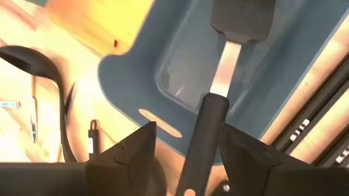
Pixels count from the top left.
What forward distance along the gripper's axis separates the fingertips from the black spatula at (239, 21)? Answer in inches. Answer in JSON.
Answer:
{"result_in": 3.8}
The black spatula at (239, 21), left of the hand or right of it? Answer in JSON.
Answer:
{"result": "right"}
